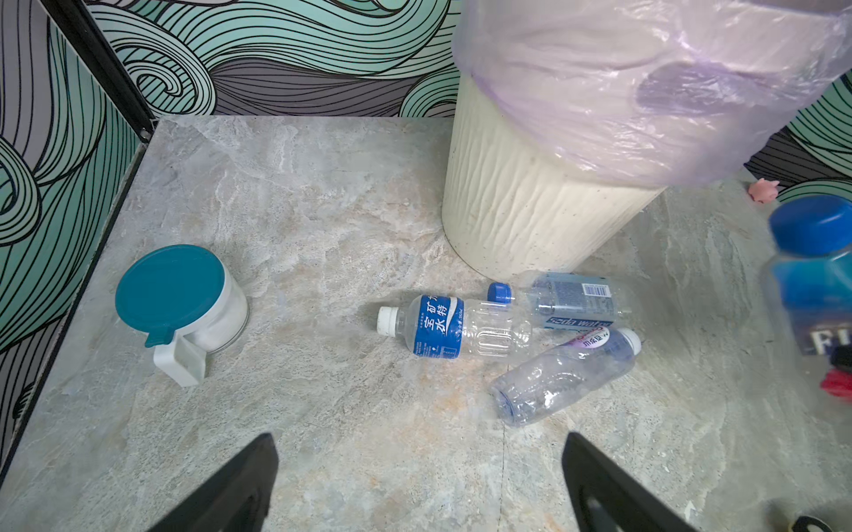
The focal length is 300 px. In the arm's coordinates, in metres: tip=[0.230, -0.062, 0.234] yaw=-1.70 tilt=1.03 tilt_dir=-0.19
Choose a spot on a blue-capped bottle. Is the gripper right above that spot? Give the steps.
Blue-capped bottle: pixel (571, 299)
Going straight down, the gripper lands at: (393, 467)
Offset right in the picture ~ 0.196 m
Offset up in the picture ~ 0.150 m
Picture right, in the arm's axes = (cos(yaw), sin(yaw)) = (cos(-1.70), sin(-1.70)) = (-0.129, -0.992)
Picture up, in the arm's axes = (-sin(yaw), cos(yaw)) = (0.992, -0.129)
Move = offset right * picture right + offset up * picture up = 0.196 * (-0.129, -0.992) + 0.150 * (0.992, -0.129) = (0.124, -0.214) m
Goal = tip + move = (0.230, -0.062) + (0.124, -0.214) = (0.354, -0.276) m
Length of the move = sqrt(0.124**2 + (-0.214)**2) = 0.247 m
Lined up (within 0.02 m)? 0.247 >= 0.02, so no
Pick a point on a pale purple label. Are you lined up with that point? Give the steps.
Pale purple label: pixel (592, 338)
Going straight down, the gripper lands at: (393, 467)
Offset right in the picture ~ 0.211 m
Offset up in the picture ~ 0.108 m
Picture right, in the arm's axes = (cos(yaw), sin(yaw)) = (cos(-1.70), sin(-1.70)) = (-0.129, -0.992)
Picture up, in the arm's axes = (-sin(yaw), cos(yaw)) = (0.992, -0.129)
Move = offset right * picture right + offset up * picture up = 0.211 * (-0.129, -0.992) + 0.108 * (0.992, -0.129) = (0.080, -0.223) m
Goal = tip + move = (0.230, -0.062) + (0.080, -0.223) = (0.310, -0.285) m
Length of the move = sqrt(0.080**2 + (-0.223)**2) = 0.237 m
Lined up (within 0.02 m)? 0.237 >= 0.02, so no
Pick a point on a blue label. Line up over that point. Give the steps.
Blue label: pixel (454, 328)
Going straight down, the gripper lands at: (393, 467)
Offset right in the picture ~ 0.055 m
Offset up in the picture ~ 0.109 m
Picture right, in the arm's axes = (cos(yaw), sin(yaw)) = (cos(-1.70), sin(-1.70)) = (-0.129, -0.992)
Picture up, in the arm's axes = (-sin(yaw), cos(yaw)) = (0.992, -0.129)
Move = offset right * picture right + offset up * picture up = 0.055 * (-0.129, -0.992) + 0.109 * (0.992, -0.129) = (0.101, -0.069) m
Goal = tip + move = (0.230, -0.062) + (0.101, -0.069) = (0.331, -0.131) m
Length of the move = sqrt(0.101**2 + (-0.069)**2) = 0.122 m
Lined up before moving (within 0.02 m)? 0.122 >= 0.02, so no
